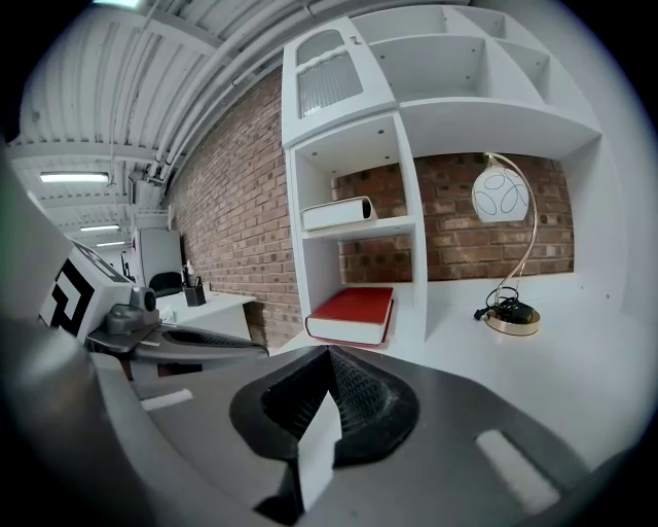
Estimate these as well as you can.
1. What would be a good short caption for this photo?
Gripper facing a white shelf unit
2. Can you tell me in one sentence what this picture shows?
A wide-angle view past a gripper shows a white shelving unit with books and a lamp, set against a brick wall in a room with an exposed ceiling.
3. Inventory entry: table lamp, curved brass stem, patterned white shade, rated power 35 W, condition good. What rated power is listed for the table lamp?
The table lamp is listed at 35 W.
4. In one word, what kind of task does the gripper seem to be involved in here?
Tidying
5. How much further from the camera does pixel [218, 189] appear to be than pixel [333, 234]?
70.9 cm
